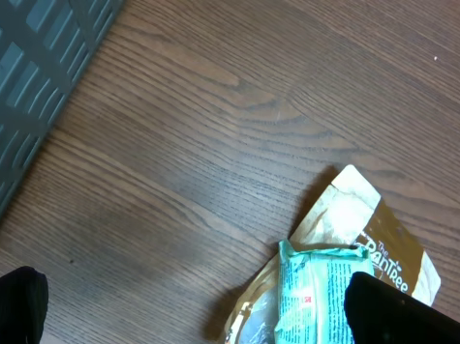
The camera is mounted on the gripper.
(1) How much farther forward along the approach axis is the teal packet than the fingertips? A rough figure will do. Reply in plain English.
Solution: Close to 120mm.
(2) The teal packet sideways from the fingers: how far? A rough figure will do. Reply in plain English.
Solution: Approximately 98mm right.
